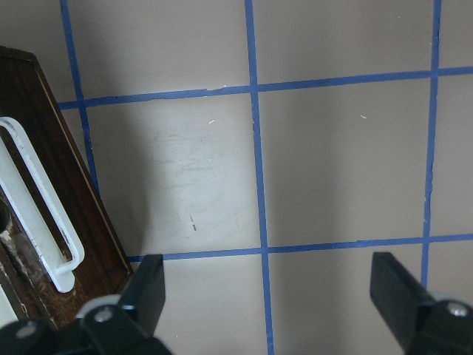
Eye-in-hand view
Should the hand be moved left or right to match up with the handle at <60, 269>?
left
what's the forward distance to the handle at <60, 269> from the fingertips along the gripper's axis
170 millimeters
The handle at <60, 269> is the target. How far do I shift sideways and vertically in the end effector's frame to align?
left by 200 millimeters, down by 94 millimeters
